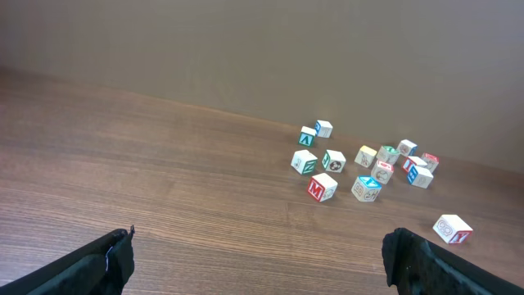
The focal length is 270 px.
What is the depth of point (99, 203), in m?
0.308
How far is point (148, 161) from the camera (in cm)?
39.8
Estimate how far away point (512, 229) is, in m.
0.465
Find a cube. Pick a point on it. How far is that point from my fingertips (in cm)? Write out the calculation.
Where the fingertips would meet: at (259, 242), depth ≈ 9.5 cm
Cube: at (452, 229), depth ≈ 38.3 cm
Forward = object depth - fingertip depth = 38.3 - 9.5 = 28.8 cm
Right of the fingertips ≈ 27.8 cm
Down from the fingertips ≈ 8.4 cm
Straight-line distance = sqrt(forward^2 + right^2 + down^2) = sqrt(28.8^2 + 27.8^2 + 8.4^2) = 40.9 cm
